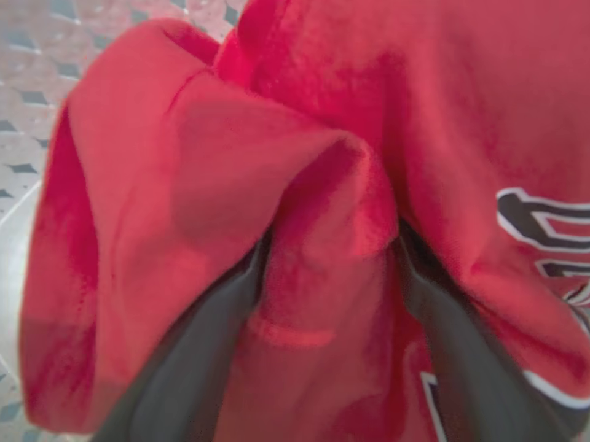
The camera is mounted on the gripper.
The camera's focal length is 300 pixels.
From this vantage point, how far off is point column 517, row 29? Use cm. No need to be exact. 5
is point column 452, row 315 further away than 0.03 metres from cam yes
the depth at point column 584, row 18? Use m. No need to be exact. 0.05
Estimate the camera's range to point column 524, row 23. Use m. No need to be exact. 0.05
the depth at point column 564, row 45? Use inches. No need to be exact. 2
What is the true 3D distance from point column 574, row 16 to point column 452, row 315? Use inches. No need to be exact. 3
